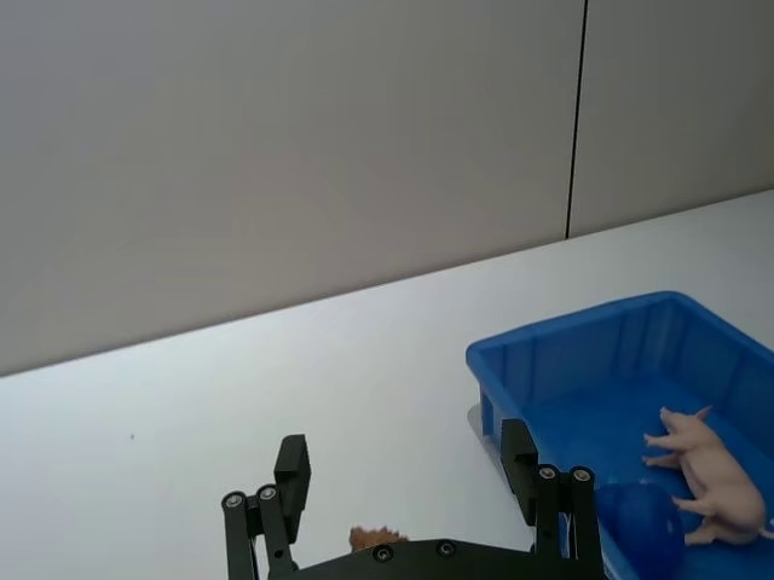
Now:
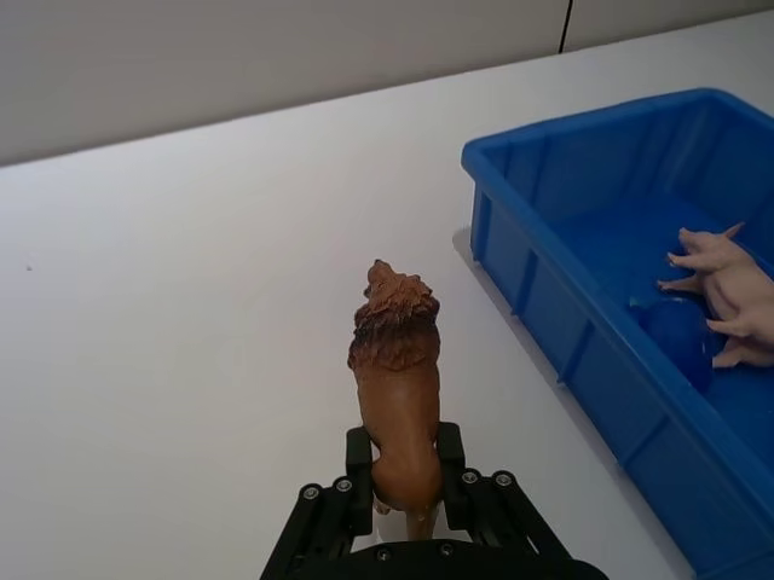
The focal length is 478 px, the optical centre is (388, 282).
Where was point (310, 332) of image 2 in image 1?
[345, 497]
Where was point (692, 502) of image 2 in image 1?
out of view
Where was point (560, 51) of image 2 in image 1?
[566, 237]
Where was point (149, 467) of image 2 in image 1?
out of view
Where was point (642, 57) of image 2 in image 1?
[638, 240]
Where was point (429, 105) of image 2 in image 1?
[453, 289]
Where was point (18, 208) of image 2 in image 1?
[127, 381]
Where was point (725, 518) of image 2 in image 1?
out of view
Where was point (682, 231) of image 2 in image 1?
[662, 410]
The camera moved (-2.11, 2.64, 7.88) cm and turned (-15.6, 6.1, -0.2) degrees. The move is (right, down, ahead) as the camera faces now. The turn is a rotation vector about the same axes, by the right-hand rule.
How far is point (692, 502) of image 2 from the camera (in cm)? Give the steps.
Match in image 1: out of view, so can't triangulate
Depth ≈ 16.6 cm
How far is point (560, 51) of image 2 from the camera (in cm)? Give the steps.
Match in image 1: (566, 237)
Lens distortion: small
Corrected for the turn = (566, 237) rotated by (15.6, -6.1, 0.2) degrees = (520, 103)
Disparity in y = 103 - 51 = 52 px
Pixels from centre = 103 - 282 = -179 px
Depth = (focal length × move down - pixels from centre × move ahead) / disparity = (478 × 2.64 - (-179) × 7.88) / 52 = (1261.92 - (-1410.52)) / 52 = 2672.44 / 52 = 51.4 cm
